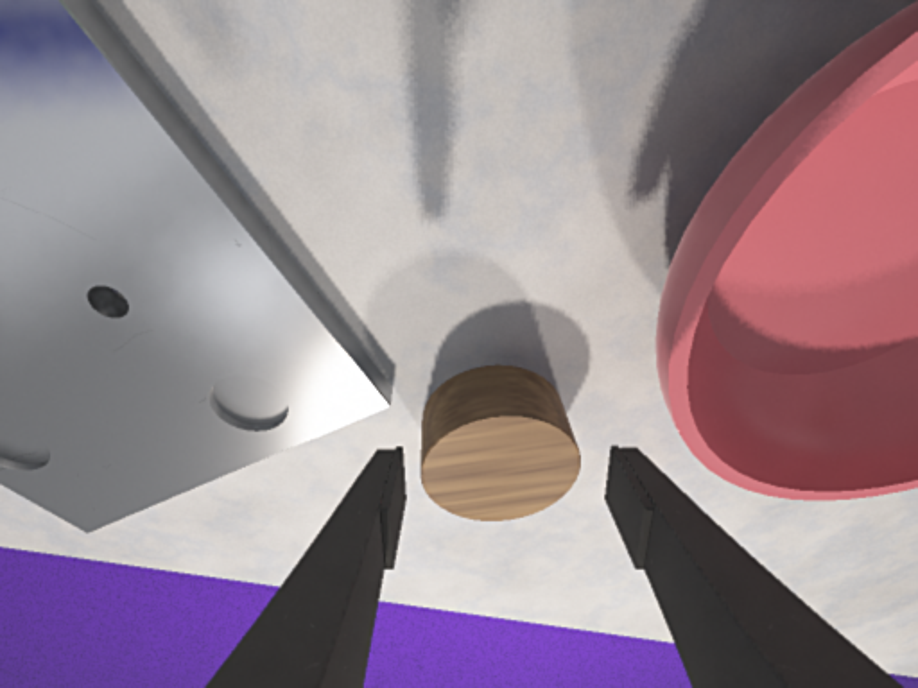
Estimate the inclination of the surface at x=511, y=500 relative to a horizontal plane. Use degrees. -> 0 degrees
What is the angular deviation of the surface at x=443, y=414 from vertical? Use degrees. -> 0 degrees
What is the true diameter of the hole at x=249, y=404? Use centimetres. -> 2.7 cm
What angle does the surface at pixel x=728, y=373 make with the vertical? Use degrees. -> 55 degrees
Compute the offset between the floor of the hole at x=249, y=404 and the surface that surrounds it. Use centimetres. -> 0.3 cm
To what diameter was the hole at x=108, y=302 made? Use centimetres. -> 1.1 cm
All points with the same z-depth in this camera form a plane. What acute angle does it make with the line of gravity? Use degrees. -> 55 degrees
